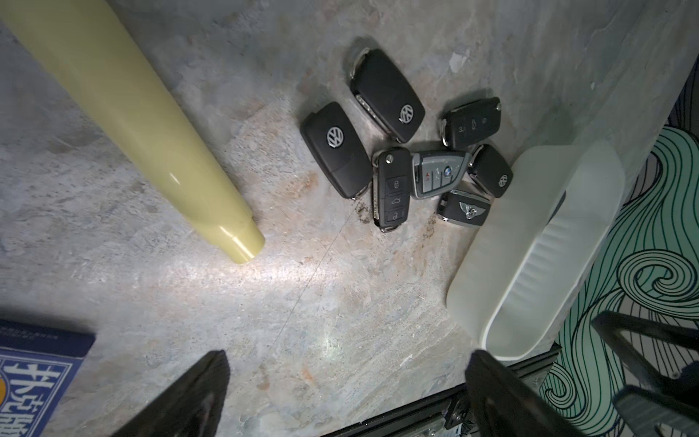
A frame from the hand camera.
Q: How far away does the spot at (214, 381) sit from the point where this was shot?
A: I'd estimate 8.5 cm.
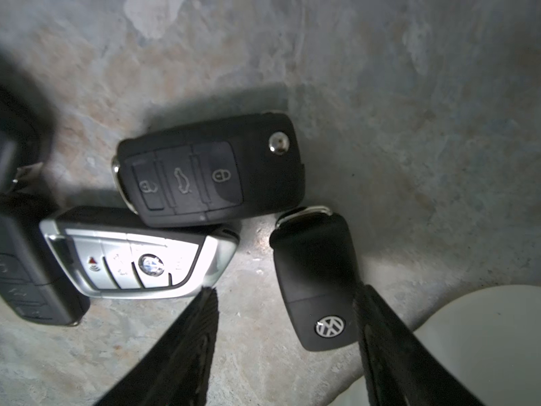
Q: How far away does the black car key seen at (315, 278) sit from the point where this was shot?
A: I'd estimate 9.1 cm.
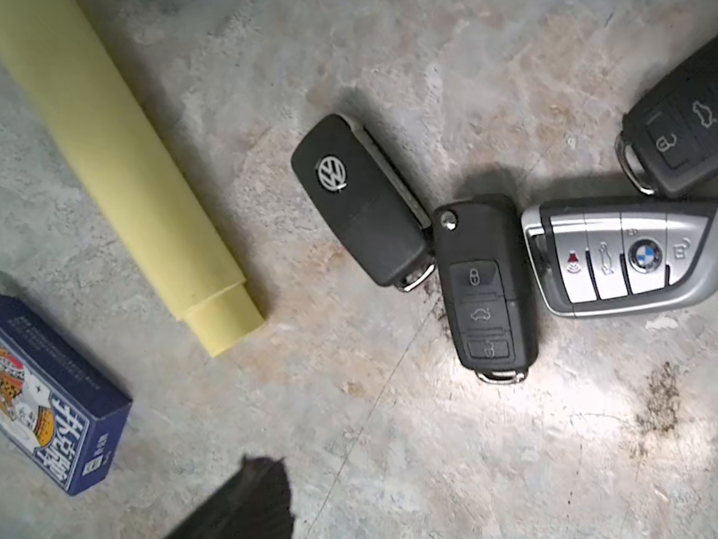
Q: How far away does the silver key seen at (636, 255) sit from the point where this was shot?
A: I'd estimate 16.2 cm.
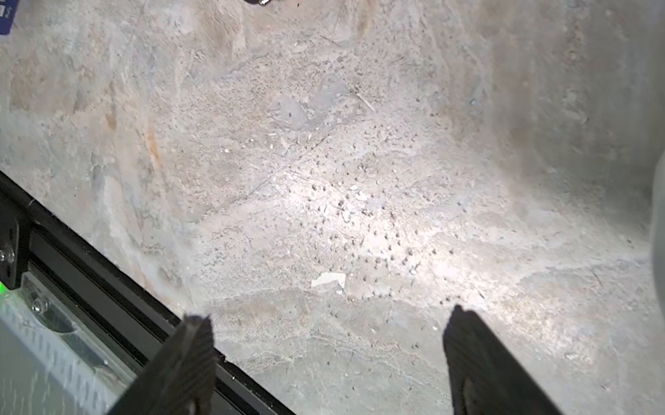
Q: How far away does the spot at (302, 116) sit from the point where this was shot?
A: I'd estimate 20.6 cm.
